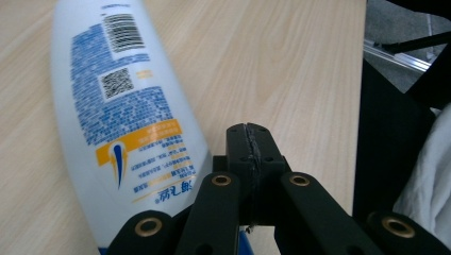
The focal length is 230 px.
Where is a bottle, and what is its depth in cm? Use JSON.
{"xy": [124, 121], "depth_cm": 10.6}
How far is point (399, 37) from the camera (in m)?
1.333
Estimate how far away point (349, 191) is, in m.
0.138
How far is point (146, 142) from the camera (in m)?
0.103
